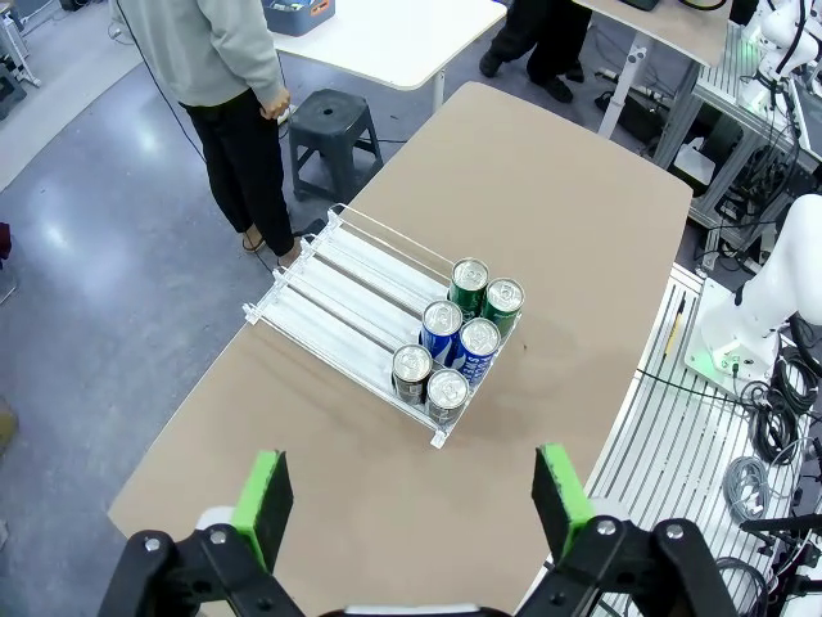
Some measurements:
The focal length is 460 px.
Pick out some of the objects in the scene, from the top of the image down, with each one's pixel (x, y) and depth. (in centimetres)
- gray plastic stool: [330, 122], 162.7 cm
- green soda can: [469, 278], 62.0 cm
- white wire rack: [358, 292], 75.9 cm
- green soda can: [504, 301], 60.4 cm
- blue soda can: [442, 321], 58.9 cm
- blue soda can: [479, 341], 57.8 cm
- silver soda can: [412, 364], 58.4 cm
- silver soda can: [447, 397], 56.4 cm

